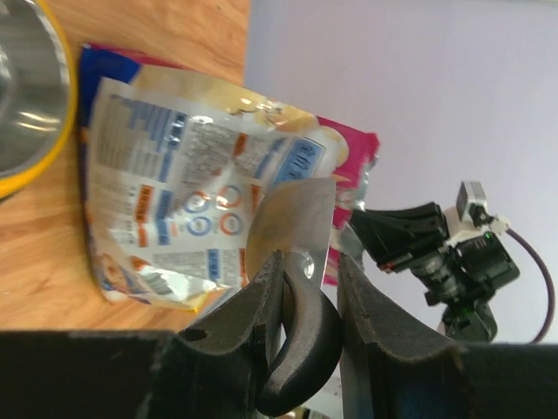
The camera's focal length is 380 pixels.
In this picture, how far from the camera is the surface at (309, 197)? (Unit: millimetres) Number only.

185

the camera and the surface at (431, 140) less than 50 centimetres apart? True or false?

False

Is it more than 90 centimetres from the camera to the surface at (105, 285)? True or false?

False

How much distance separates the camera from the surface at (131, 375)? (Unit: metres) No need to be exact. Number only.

0.04

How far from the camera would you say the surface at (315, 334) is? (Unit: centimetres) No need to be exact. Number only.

10

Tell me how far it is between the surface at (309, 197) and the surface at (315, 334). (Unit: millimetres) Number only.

94

